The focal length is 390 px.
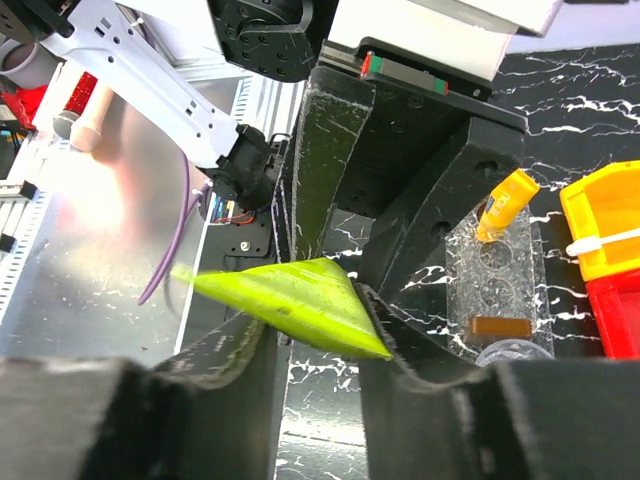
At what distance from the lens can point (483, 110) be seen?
131 mm

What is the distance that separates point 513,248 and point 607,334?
0.13m

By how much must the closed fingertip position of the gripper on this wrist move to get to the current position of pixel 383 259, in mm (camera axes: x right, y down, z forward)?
(28, -13, 25)

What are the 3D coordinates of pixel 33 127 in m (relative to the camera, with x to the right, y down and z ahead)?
(-0.609, -0.245, 0.812)

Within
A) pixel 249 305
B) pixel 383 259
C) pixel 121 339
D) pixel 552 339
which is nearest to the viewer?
pixel 249 305

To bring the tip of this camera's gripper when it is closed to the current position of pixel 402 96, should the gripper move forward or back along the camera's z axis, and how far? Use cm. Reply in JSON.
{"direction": "back", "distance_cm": 2.0}

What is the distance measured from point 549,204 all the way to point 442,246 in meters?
0.15

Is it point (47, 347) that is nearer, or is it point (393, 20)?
point (393, 20)

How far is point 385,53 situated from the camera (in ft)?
0.43

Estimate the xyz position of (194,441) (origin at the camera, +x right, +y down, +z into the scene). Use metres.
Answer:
(-0.016, 0.025, 0.049)

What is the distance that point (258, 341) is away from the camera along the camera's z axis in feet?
0.30

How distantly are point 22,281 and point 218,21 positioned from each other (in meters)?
0.67

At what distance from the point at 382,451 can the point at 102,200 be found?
751 millimetres

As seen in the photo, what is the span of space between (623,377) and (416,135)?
0.12 metres

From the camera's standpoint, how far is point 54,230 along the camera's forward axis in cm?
69.2

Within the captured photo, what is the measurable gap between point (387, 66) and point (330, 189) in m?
0.05

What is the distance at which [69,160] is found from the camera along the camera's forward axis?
75.0 centimetres

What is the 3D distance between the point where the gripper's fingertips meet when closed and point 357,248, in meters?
0.41

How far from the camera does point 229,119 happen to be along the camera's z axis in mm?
464

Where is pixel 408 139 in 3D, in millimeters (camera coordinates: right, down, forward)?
(32, -40, 149)

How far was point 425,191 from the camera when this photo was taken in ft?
0.50

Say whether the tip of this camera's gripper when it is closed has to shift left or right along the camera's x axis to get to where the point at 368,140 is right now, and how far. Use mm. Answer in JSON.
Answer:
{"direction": "right", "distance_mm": 19}

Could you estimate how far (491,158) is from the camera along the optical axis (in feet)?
0.43

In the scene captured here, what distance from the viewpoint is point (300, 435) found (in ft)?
1.58

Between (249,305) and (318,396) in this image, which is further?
(318,396)

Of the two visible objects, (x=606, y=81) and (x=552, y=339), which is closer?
(x=552, y=339)

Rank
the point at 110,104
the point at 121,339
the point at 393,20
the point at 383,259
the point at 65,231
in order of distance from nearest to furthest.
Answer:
1. the point at 393,20
2. the point at 383,259
3. the point at 121,339
4. the point at 65,231
5. the point at 110,104
